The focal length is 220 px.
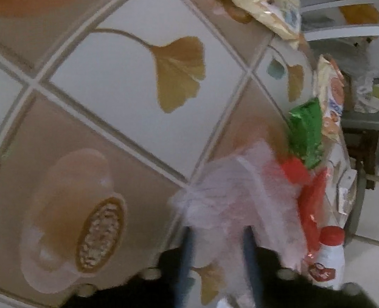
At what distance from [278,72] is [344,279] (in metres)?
1.485

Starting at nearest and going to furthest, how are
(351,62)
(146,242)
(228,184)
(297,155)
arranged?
1. (146,242)
2. (228,184)
3. (297,155)
4. (351,62)

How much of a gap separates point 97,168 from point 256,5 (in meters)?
0.153

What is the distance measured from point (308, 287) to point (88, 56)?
0.133 meters

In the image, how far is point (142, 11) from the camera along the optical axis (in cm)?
9.7

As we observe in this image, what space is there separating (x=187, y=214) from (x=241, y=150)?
0.192ft

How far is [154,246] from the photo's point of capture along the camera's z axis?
109 millimetres

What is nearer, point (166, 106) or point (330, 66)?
point (166, 106)

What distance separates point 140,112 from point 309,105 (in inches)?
5.70

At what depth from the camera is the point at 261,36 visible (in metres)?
0.155

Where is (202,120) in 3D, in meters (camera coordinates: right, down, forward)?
(0.008, -0.020, 0.125)

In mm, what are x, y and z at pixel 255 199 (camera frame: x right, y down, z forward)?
(40, 28, 126)

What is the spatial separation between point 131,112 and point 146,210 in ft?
0.161

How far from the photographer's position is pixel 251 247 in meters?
0.091

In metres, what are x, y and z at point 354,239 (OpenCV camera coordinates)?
(0.888, 0.441, 0.855)

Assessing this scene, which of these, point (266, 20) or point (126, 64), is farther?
point (266, 20)

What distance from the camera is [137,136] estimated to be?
102 millimetres

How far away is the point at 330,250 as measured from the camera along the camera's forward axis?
0.770 feet

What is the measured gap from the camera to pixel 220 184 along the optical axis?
0.415ft

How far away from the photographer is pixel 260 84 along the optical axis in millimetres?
156

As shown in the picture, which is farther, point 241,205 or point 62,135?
point 241,205

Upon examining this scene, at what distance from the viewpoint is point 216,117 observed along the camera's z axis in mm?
131

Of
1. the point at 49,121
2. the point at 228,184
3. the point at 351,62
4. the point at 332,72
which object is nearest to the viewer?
the point at 49,121
